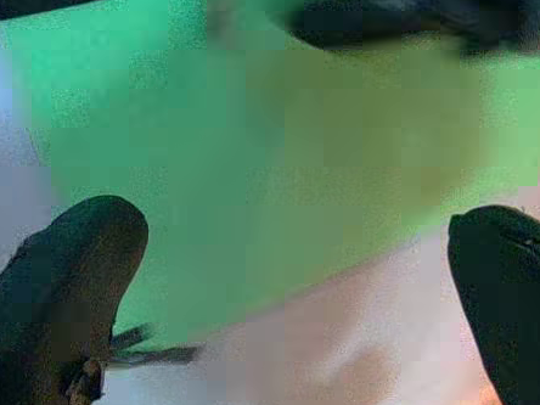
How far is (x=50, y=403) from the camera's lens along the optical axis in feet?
0.211

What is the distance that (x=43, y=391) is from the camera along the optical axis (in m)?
0.062

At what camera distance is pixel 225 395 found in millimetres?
436

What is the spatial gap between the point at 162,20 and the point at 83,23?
3.7cm

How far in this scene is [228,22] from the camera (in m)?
0.253

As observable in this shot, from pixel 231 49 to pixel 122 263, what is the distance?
196mm

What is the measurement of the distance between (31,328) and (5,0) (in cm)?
18.8

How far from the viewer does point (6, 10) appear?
20.0 cm

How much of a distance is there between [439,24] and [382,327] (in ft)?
1.235

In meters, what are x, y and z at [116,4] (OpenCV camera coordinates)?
(-0.070, -0.091, 0.221)

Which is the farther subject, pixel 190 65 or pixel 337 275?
pixel 337 275

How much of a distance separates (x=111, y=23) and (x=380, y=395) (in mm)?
543

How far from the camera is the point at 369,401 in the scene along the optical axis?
0.605 meters

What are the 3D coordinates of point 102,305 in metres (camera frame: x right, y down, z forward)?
(-0.027, 0.017, 0.080)

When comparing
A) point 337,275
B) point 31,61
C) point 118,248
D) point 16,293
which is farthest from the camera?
point 337,275

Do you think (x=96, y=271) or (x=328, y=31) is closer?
(x=96, y=271)

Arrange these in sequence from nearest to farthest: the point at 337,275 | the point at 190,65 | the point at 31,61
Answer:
the point at 31,61 < the point at 190,65 < the point at 337,275

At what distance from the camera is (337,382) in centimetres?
53.4

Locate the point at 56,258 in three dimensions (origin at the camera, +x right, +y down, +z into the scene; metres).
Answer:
(-0.032, 0.008, 0.072)

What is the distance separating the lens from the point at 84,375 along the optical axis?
0.239ft

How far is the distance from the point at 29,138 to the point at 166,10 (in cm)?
9.0

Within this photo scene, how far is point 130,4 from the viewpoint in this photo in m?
0.224

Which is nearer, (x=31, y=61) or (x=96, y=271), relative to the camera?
(x=96, y=271)
